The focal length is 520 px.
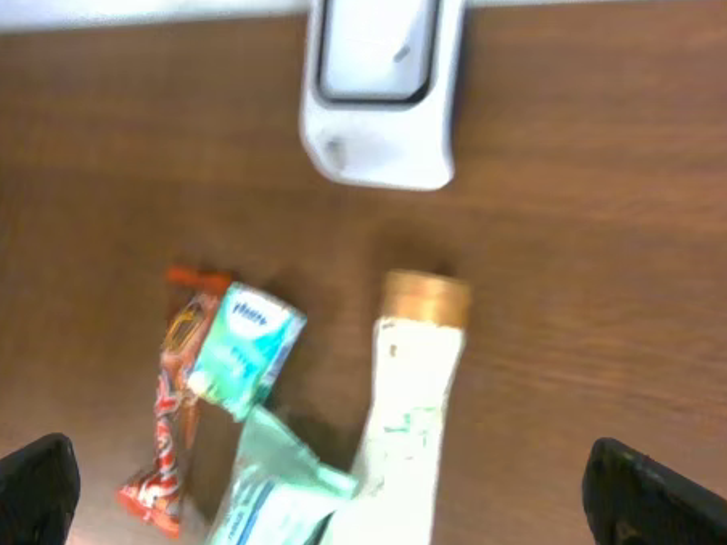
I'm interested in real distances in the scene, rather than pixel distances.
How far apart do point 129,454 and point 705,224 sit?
1.297 ft

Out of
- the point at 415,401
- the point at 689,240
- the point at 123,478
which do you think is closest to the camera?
the point at 415,401

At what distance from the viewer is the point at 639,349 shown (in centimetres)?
28.8

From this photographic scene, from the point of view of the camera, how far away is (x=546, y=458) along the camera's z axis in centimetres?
28.7

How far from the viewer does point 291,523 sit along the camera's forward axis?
0.286m

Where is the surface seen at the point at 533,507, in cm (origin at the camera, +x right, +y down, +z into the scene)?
(9.0, 12.5, 28.3)

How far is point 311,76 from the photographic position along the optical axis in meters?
0.317

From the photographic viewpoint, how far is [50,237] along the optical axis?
17.67 inches

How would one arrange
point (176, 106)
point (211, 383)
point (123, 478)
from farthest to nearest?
point (176, 106), point (123, 478), point (211, 383)

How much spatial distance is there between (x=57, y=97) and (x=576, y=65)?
0.469m

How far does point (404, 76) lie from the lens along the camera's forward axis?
295mm

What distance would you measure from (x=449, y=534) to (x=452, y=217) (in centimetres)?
18.7

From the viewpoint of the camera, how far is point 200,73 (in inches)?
17.42

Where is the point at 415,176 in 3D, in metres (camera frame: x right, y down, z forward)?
(0.033, -0.063, 0.343)

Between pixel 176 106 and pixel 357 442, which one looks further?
pixel 176 106

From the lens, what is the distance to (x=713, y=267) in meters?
0.288

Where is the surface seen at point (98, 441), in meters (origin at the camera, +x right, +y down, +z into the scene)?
(-0.199, 0.127, 0.377)

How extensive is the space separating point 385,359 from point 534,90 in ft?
0.662

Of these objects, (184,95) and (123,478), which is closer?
(123,478)

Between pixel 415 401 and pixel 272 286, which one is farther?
pixel 272 286

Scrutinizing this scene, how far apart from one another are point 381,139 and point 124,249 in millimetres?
242

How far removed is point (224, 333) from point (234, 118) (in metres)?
0.186

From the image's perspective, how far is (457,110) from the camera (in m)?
0.358
